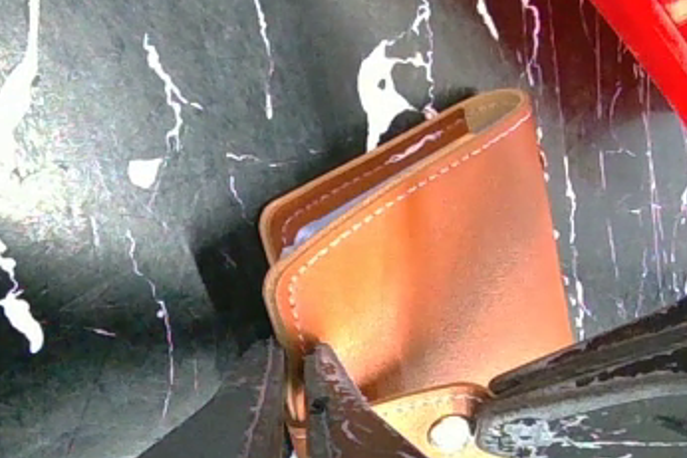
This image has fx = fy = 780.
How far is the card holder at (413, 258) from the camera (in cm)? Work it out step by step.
True size: about 5.7 cm
Edge pixels: (386, 146), (439, 416)
Size in pixels = sqrt((439 - 386)^2 + (416 - 146)^2) = 275 px
Depth = focal length * true size / size in pixels = 780 * 5.7 / 275 = 16.2 cm
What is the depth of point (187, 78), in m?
0.14
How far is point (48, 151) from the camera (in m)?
0.13
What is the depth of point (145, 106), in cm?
13.5
